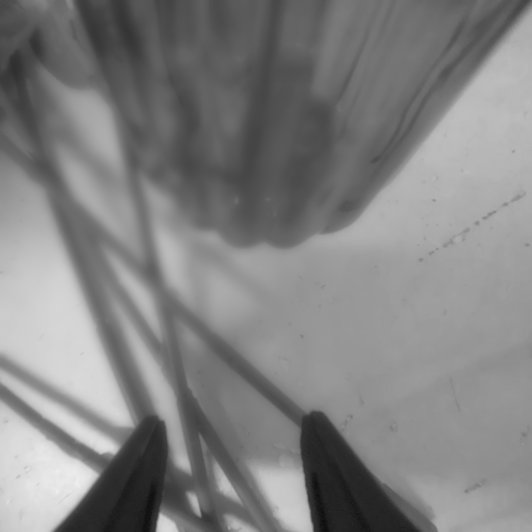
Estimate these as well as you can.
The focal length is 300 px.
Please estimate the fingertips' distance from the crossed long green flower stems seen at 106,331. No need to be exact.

7cm

